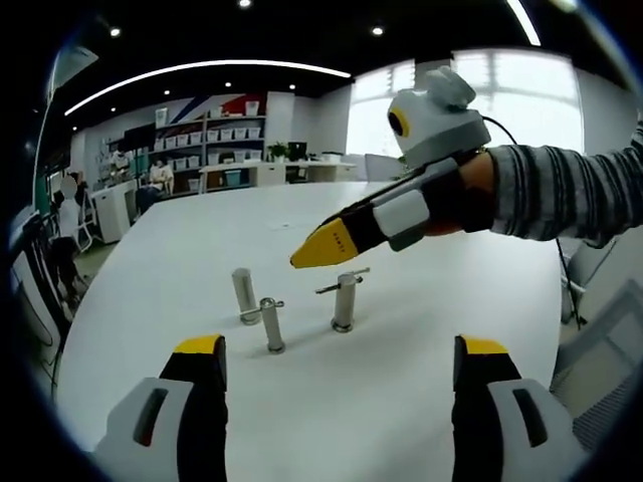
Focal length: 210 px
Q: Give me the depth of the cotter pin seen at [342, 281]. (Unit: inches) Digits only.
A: 7.9
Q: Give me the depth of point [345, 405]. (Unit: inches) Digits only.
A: 5.6
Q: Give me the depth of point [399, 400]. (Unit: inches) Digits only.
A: 5.8
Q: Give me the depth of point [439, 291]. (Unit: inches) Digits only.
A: 11.8
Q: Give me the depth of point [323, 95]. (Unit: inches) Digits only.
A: 183.8
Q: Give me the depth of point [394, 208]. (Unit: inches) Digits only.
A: 5.2
